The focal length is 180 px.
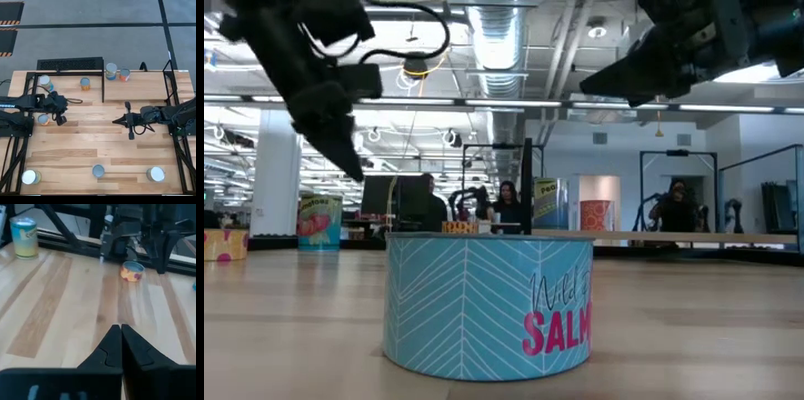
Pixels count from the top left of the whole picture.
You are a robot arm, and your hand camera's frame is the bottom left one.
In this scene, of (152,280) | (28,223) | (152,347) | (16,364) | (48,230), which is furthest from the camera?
(48,230)

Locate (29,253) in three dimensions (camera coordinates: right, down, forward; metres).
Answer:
(-0.200, -0.141, 0.515)

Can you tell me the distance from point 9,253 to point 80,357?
0.415 meters

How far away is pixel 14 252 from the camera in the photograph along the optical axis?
0.545 m

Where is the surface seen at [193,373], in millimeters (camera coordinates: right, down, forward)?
(19, 14, 35)

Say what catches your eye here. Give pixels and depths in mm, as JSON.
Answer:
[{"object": "small orange can", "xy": [132, 271], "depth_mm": 499}]

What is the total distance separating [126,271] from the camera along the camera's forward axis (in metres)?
0.506

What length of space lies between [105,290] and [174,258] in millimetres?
368

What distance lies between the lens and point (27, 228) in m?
0.475

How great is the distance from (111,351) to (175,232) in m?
0.332

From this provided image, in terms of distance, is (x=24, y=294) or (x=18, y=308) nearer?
(x=18, y=308)

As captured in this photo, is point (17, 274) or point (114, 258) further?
point (114, 258)

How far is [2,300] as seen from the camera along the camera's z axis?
14.71 inches

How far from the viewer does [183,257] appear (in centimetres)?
69.1

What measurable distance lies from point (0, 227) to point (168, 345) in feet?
1.854

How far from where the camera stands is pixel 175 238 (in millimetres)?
333

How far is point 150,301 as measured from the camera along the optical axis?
17.90 inches

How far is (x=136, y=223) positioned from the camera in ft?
1.038
